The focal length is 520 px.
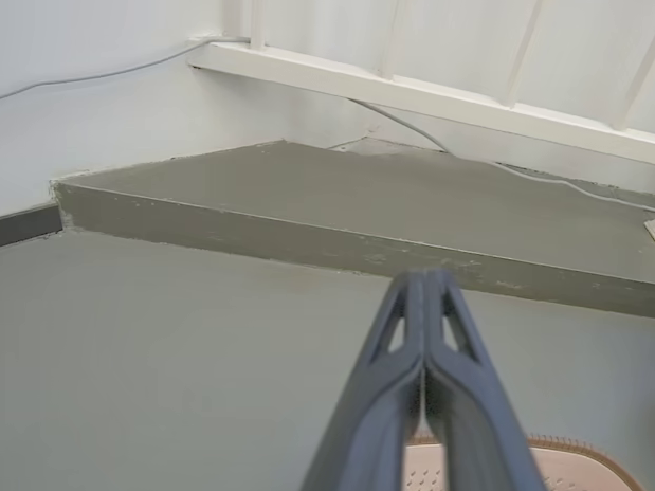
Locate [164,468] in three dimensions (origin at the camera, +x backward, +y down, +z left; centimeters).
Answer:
(-53.3, 22.2, 16.1)

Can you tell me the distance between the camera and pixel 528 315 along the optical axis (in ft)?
2.53

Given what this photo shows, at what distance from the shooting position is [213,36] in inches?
29.81

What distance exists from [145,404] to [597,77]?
0.87 m

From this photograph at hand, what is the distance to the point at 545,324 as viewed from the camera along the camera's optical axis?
760 millimetres

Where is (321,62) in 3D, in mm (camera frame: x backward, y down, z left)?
(-766, -266, 8)

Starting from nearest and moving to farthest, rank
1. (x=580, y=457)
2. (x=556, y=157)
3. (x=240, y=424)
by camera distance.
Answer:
(x=580, y=457), (x=240, y=424), (x=556, y=157)

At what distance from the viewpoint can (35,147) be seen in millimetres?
697

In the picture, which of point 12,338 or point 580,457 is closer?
point 580,457

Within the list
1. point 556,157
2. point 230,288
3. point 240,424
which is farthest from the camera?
point 556,157

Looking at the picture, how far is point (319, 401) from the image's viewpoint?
24.12 inches

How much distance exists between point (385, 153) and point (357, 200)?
0.19m

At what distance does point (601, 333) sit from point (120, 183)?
0.75 m

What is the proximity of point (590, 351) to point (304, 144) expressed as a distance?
1.957ft

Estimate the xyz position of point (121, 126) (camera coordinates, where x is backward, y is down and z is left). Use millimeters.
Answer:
(-754, -163, 280)

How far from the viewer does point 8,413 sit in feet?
1.84

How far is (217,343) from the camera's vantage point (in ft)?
2.18

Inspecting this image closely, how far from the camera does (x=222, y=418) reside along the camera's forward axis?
58.3cm

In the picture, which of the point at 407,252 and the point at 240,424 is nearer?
the point at 240,424

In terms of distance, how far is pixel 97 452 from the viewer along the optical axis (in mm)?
539

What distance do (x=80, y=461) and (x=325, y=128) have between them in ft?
2.19

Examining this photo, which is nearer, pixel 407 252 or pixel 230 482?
pixel 230 482

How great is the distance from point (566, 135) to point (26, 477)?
2.627ft
